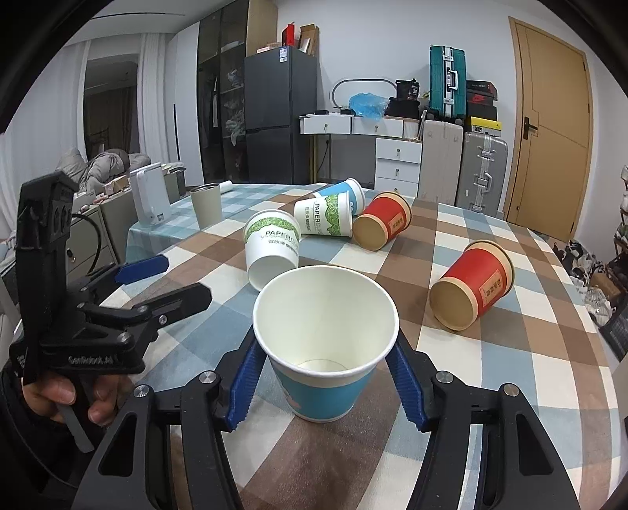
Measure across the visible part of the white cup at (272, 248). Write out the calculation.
Physical span ≈ 5.8 cm
Edges: (245, 251), (298, 247)
Apparent span = sqrt((298 - 245)^2 + (251 - 247)^2) = 53 px
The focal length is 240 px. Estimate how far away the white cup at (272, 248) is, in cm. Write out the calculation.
Distance from the camera = focal length * physical span / apparent span = 240 * 5.8 / 53 = 26.3 cm
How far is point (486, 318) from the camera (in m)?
0.219
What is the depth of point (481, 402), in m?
0.063
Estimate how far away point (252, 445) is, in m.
0.123
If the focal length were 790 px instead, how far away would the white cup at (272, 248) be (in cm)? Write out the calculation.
Distance from the camera = focal length * physical span / apparent span = 790 * 5.8 / 53 = 86.5 cm
